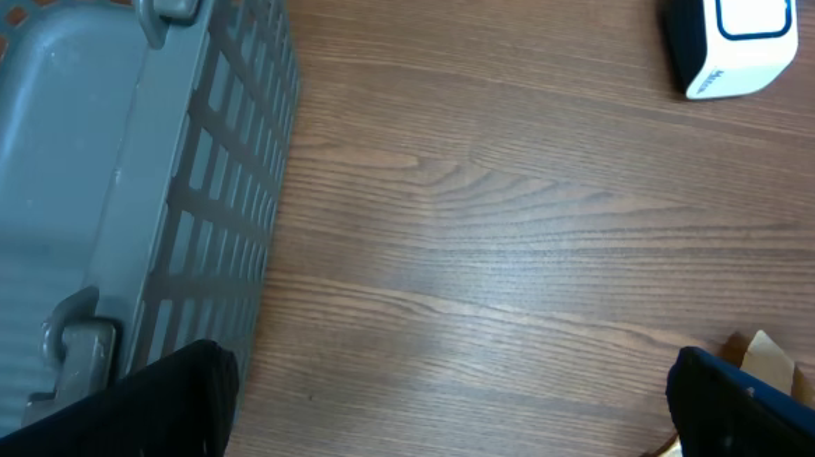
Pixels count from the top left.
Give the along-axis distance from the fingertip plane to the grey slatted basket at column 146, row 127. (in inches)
Around 3.1 inches forward.
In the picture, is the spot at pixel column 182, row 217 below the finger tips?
No.
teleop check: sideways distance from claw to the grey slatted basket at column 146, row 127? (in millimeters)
My estimate is 103 millimeters left.
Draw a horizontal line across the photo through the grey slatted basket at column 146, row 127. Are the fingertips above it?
No.
